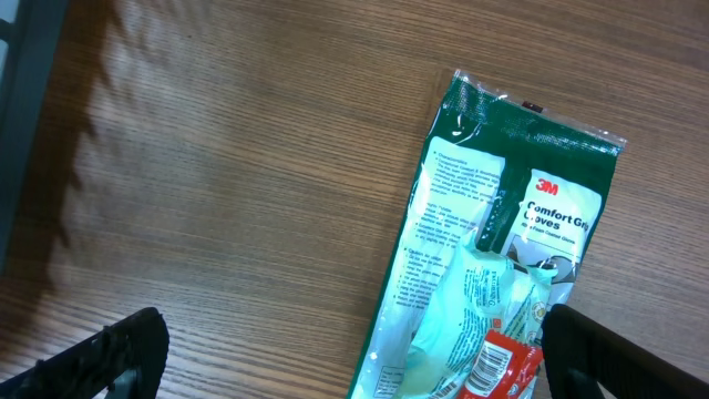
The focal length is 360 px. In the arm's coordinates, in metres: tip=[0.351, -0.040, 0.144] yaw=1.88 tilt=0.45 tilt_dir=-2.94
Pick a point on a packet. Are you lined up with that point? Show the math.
Packet: at (507, 153)
Going straight down, the gripper lands at: (341, 247)
Gap right in the image ≈ 0.112 m
Gap up in the image ≈ 0.066 m
Image right, in the arm's axes = (cos(yaw), sin(yaw)) = (cos(1.88), sin(1.88)) = (-0.304, 0.953)
Image up, in the arm's axes = (-sin(yaw), cos(yaw)) = (-0.953, -0.304)
Move = gap right * image right + gap up * image up = 0.112 * (-0.304, 0.953) + 0.066 * (-0.953, -0.304) = (-0.097, 0.087) m
New position = tip + move = (0.351, -0.040) + (-0.097, 0.087) = (0.254, 0.047) m
Length of the move = sqrt((-0.097)^2 + 0.087^2) = 0.130 m
Lined up (within 0.02 m)? 0.130 >= 0.02, so no
